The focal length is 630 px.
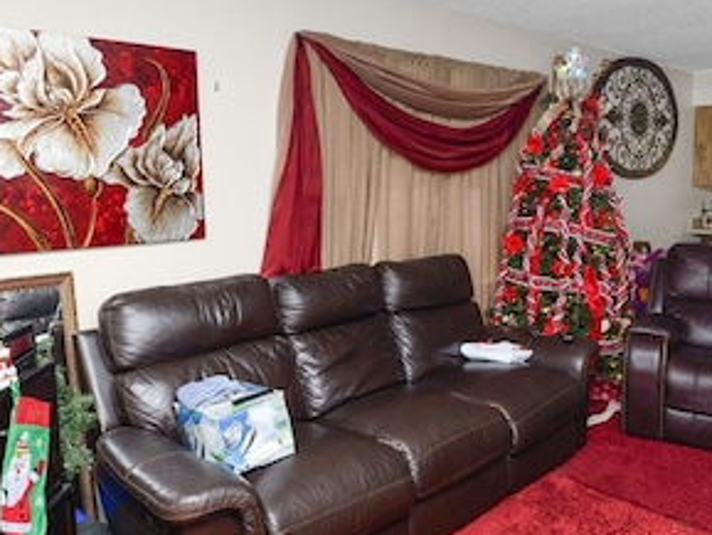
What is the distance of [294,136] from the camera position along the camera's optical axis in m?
3.11

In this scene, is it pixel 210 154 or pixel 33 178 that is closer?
pixel 33 178

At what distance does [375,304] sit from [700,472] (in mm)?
1763

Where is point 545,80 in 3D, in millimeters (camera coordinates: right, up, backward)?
(1379, 1353, -4366)

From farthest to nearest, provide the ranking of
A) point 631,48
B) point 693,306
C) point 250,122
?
point 631,48 > point 693,306 > point 250,122

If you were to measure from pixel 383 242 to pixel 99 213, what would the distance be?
4.98 feet

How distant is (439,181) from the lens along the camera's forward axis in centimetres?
385

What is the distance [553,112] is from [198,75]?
2.24 meters

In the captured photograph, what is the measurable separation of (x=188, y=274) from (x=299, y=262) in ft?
1.76

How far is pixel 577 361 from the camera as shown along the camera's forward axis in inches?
122

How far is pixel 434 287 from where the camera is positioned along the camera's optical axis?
11.1 ft

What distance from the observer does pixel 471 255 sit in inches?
160

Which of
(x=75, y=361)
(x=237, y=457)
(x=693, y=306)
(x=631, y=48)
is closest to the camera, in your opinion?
(x=237, y=457)

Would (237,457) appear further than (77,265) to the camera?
No

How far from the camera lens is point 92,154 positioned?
8.55 feet

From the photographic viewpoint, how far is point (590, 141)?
3.91 m

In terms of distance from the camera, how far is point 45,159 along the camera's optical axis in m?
2.51

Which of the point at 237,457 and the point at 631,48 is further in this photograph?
the point at 631,48

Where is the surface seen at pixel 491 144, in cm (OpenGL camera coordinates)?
(90, 81, -401)

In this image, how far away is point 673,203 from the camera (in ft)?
18.3

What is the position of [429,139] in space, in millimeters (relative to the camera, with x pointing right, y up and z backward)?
(452, 761, -3653)

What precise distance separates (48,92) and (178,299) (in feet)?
3.03

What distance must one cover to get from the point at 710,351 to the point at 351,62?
2516 mm
